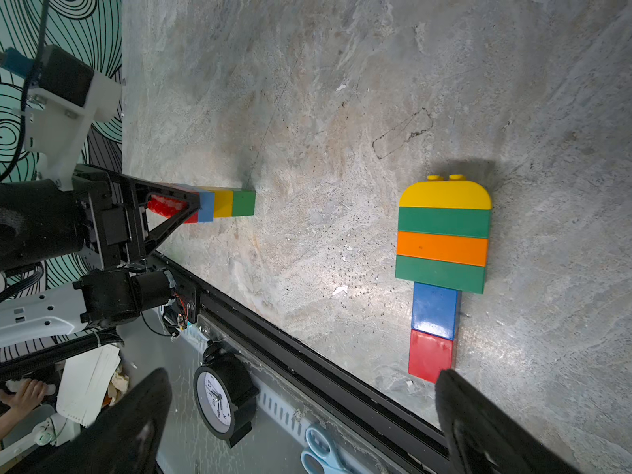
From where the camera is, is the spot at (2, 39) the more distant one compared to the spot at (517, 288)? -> Yes.
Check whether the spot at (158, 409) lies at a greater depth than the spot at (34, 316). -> No.
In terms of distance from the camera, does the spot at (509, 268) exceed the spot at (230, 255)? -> No.
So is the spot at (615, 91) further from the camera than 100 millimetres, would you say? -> Yes.
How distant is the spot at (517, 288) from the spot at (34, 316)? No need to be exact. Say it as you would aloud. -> Five hundred forty-one millimetres.
